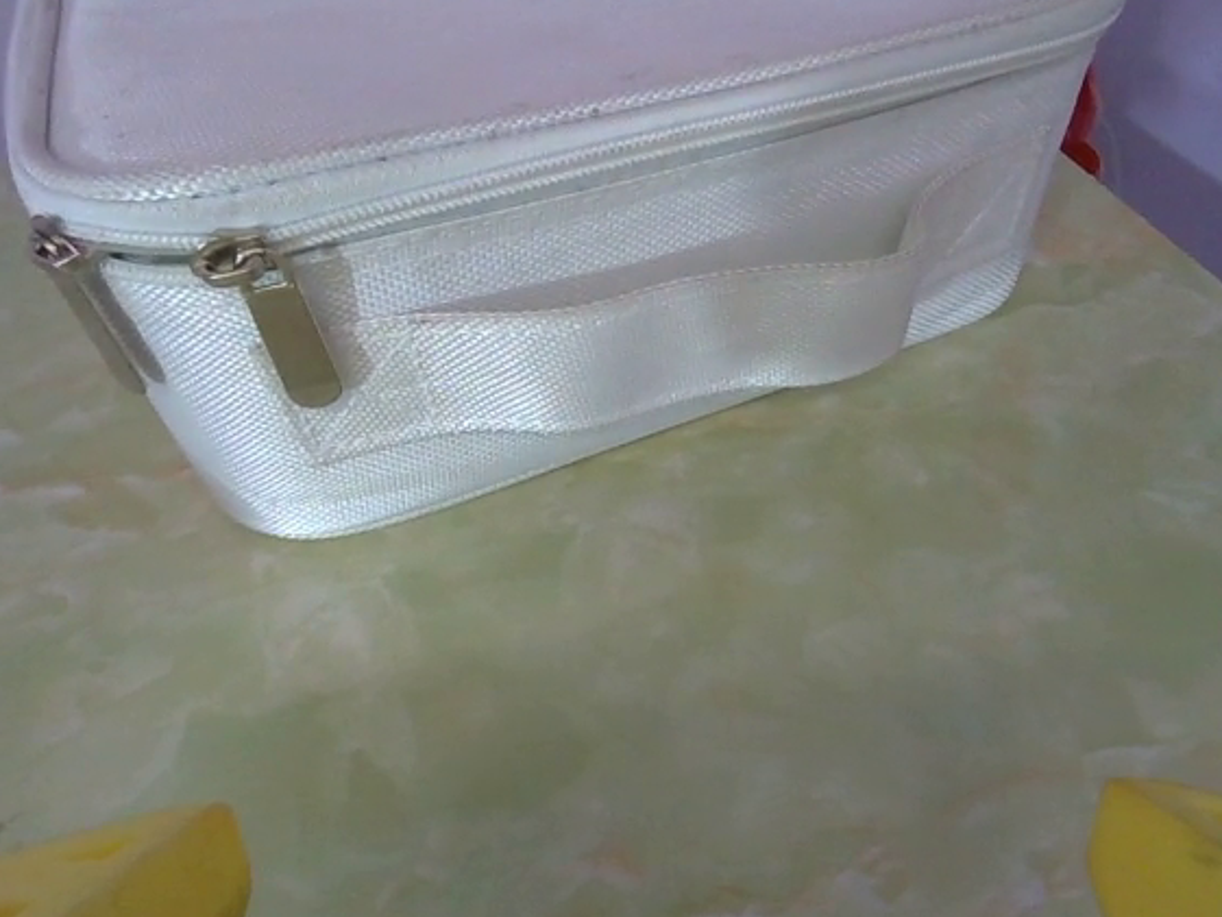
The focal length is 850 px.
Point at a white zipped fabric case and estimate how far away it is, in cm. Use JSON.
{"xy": [602, 303], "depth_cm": 17.9}
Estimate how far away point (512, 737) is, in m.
0.173
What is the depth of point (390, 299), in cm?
16.2
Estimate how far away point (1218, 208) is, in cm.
32.6
